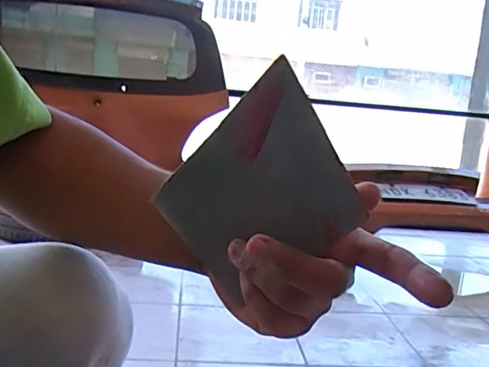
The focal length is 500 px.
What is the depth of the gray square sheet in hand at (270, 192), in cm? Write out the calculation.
Edges: (189, 248), (325, 132)
Actual span ≈ 10.9 cm
Span in pixels = √((325 − 189)² + (248 − 132)²) = 179 px
Depth = focal length × actual span / span in pixels = 500 × 10.9 / 179 = 30.4 cm
